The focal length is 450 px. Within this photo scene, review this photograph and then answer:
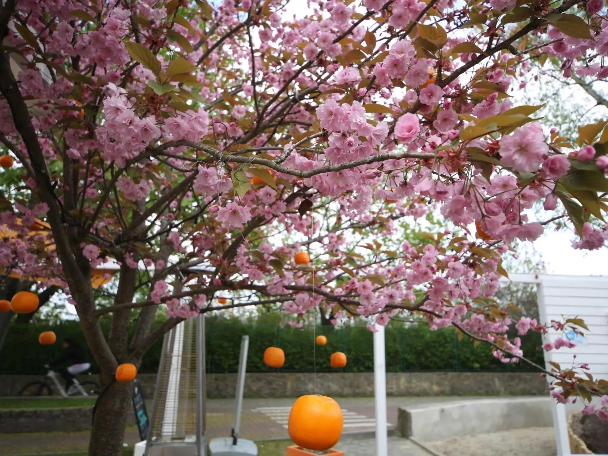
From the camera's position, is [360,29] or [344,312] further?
[344,312]

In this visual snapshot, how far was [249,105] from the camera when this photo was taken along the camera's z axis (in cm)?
456

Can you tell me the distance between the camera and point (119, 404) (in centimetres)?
314

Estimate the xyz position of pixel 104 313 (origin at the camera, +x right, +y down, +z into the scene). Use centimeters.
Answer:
(-108, 46, 246)

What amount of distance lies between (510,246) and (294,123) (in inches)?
61.1

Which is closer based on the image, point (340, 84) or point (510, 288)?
point (340, 84)

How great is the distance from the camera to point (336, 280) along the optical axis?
177 inches

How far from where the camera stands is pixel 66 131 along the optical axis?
2.23 metres

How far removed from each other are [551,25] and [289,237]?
433 inches

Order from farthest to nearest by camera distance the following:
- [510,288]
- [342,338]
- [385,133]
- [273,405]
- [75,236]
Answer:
[510,288] > [342,338] > [273,405] > [75,236] > [385,133]

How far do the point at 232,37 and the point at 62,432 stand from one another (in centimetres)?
596

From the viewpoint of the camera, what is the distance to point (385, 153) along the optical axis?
1.12 m

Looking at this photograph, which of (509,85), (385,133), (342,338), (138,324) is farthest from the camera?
(342,338)

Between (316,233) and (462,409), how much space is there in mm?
4641

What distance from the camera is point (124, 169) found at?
84.7 inches

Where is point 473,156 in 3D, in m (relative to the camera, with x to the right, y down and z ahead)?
(0.36, -0.15, 0.96)

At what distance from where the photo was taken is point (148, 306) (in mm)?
3012

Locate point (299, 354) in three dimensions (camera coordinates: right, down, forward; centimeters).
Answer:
(-11, 312, 1116)

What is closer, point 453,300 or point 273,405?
point 453,300

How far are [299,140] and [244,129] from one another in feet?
4.55

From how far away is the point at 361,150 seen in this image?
127cm

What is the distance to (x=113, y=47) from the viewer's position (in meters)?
2.03

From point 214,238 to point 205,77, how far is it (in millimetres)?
2661
